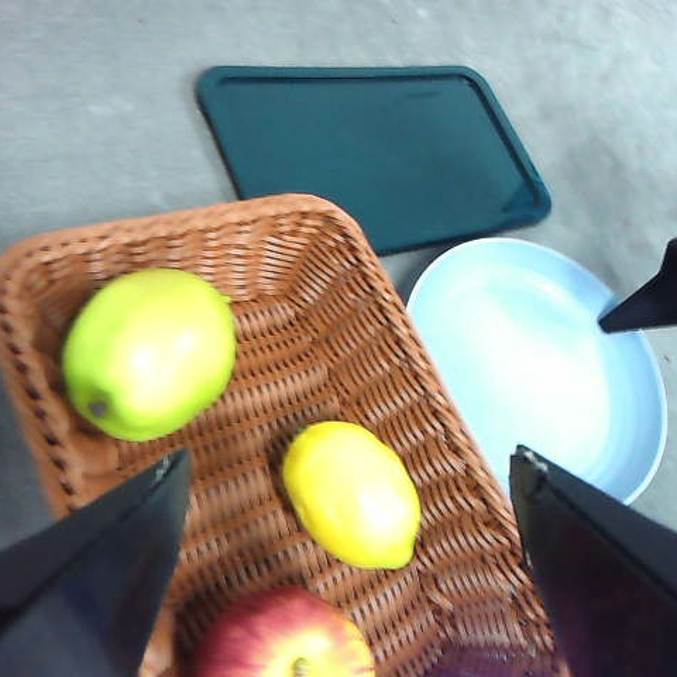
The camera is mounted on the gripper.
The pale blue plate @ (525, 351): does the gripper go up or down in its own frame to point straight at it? Down
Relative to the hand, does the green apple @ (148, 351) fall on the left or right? Left
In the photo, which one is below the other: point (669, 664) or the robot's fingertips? Point (669, 664)
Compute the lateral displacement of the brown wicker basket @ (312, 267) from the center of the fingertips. 1.0in left
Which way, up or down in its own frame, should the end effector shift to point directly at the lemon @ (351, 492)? Down
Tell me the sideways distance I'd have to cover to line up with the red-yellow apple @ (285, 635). 1.1in left
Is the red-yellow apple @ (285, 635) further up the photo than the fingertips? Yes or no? No
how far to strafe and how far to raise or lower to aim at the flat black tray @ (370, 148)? 0.5in right, then 1.4in up
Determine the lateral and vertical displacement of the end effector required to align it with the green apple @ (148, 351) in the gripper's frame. 3.5in left, then 1.2in down
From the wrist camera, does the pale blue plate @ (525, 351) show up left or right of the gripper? Right
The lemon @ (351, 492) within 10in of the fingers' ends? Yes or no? Yes
